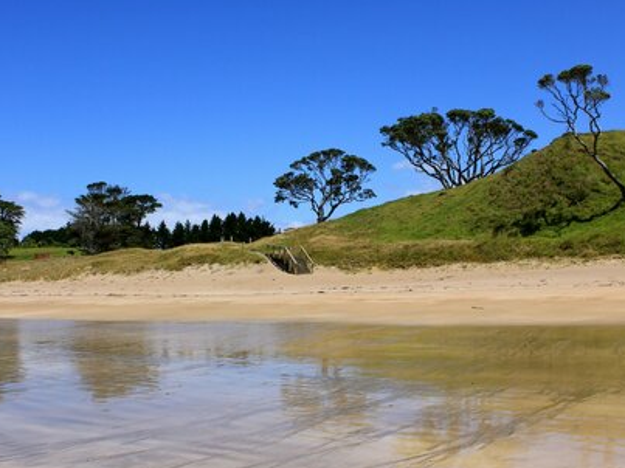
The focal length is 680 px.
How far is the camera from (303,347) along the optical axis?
48.9 ft

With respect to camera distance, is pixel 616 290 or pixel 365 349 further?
pixel 616 290

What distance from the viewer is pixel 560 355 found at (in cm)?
1209

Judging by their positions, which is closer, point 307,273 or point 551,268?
point 551,268

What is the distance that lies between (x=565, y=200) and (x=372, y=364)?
123ft

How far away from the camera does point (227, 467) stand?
19.6 ft

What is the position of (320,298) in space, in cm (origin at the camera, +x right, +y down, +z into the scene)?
(33, 275, 2910)

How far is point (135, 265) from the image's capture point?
142ft

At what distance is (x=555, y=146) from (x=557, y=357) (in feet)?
156

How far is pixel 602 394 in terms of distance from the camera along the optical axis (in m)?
8.57

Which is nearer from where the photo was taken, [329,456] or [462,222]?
[329,456]

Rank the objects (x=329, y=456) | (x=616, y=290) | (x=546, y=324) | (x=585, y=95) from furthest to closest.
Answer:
(x=585, y=95) > (x=616, y=290) > (x=546, y=324) > (x=329, y=456)

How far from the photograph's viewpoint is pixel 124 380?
11197mm

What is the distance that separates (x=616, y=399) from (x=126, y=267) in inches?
1504

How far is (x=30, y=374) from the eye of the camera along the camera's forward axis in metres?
12.2

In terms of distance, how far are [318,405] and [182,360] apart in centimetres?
552

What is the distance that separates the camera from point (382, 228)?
170 feet

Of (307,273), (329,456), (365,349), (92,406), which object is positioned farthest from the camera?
(307,273)

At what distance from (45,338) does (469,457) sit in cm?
1513

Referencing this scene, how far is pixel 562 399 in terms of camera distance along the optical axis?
330 inches

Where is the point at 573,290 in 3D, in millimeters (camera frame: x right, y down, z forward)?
(9743, 2121, 25433)

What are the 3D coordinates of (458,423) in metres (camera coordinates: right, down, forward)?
(1.57, 2.05, 7.31)

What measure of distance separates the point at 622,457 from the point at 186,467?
12.4ft
